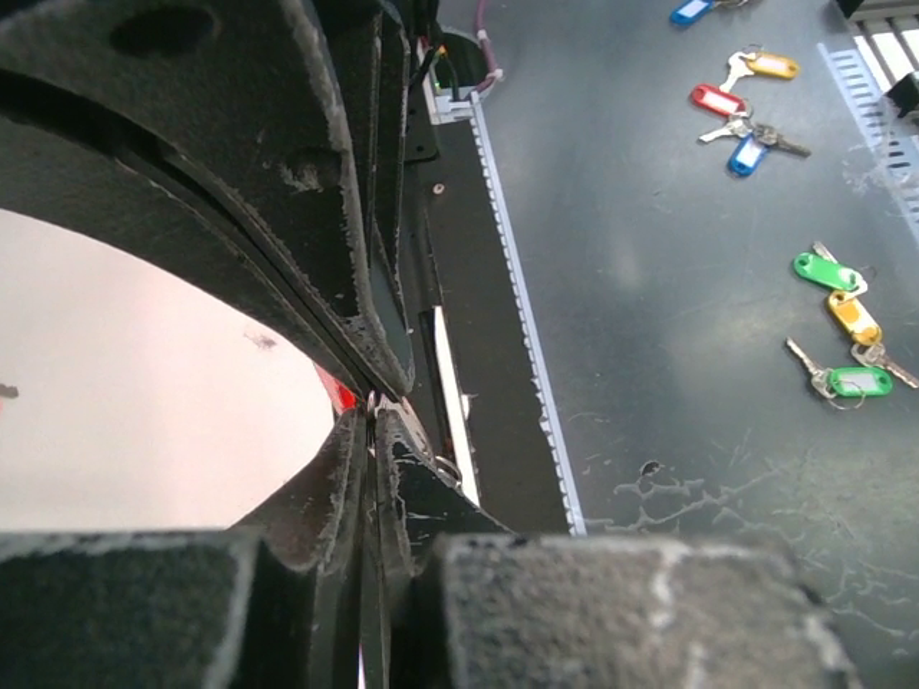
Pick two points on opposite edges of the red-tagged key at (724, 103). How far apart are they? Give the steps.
True size ≈ 4.8 cm
Edge pixels: (692, 89), (742, 111)
Size in pixels = √((742 − 692)² + (111 − 89)²) = 55 px
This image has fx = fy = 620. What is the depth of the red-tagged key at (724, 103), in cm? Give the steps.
Depth = focal length × true size ÷ size in pixels = 620 × 4.8 ÷ 55 = 54.1 cm
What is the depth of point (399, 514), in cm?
8.4
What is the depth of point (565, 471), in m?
0.441
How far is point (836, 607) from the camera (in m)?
0.410
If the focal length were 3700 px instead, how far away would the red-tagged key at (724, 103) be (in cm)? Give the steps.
Depth = focal length × true size ÷ size in pixels = 3700 × 4.8 ÷ 55 = 322.9 cm
